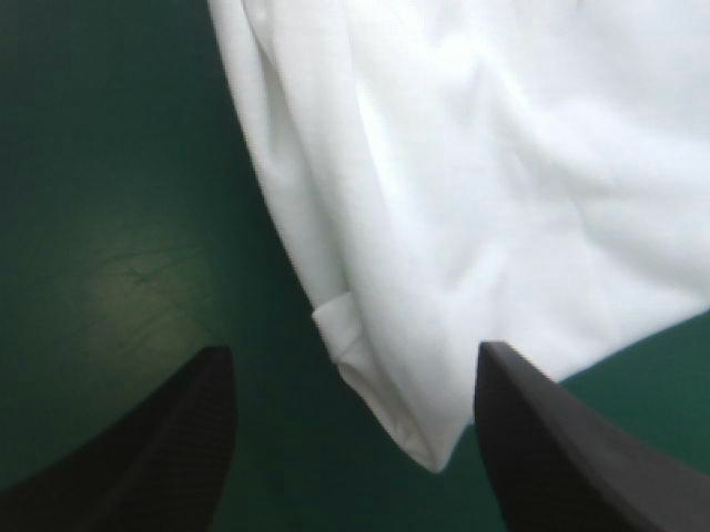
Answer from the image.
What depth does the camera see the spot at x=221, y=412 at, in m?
About 0.108 m
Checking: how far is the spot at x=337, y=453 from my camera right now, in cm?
About 17.9 cm
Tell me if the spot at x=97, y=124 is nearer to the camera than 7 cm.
Nope
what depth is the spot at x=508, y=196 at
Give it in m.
About 0.164 m
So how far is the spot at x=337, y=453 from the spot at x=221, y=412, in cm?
About 8.3 cm
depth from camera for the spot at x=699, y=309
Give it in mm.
About 170 mm
